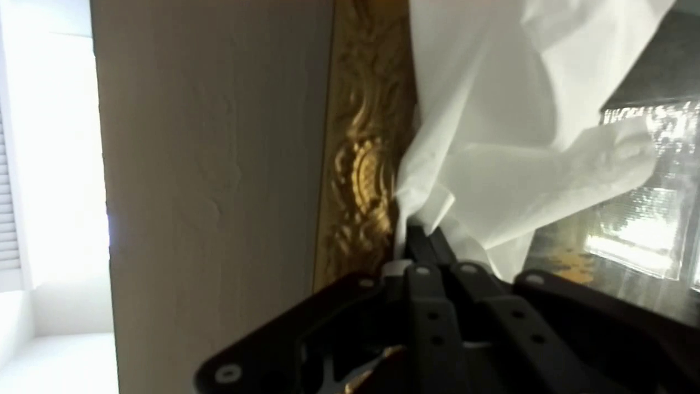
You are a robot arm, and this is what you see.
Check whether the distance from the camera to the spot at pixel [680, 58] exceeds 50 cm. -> no
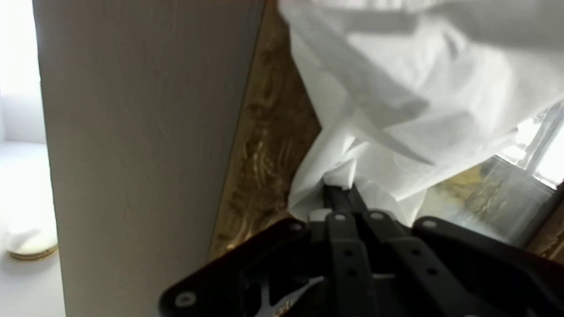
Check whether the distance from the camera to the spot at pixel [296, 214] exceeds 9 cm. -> yes
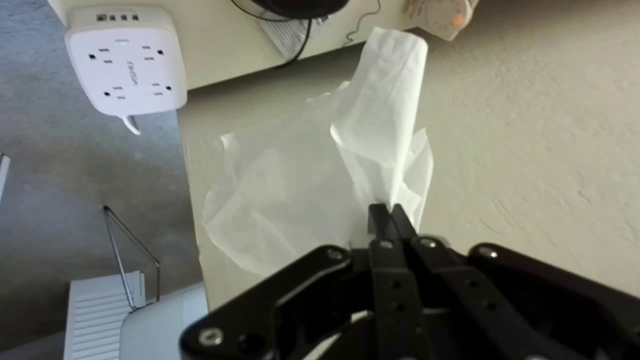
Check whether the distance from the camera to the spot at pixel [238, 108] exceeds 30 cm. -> yes
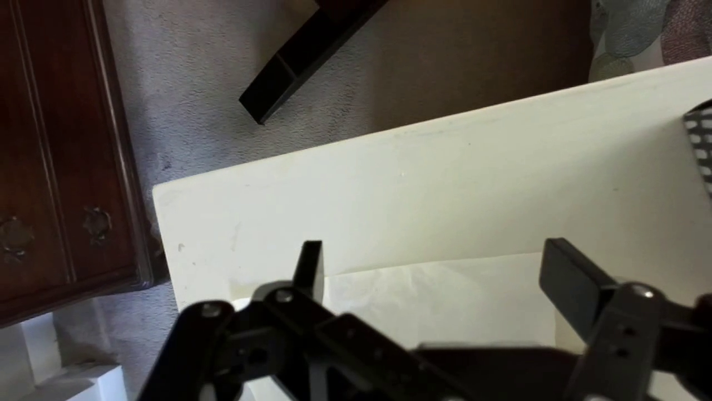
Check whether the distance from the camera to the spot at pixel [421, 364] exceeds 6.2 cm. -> yes
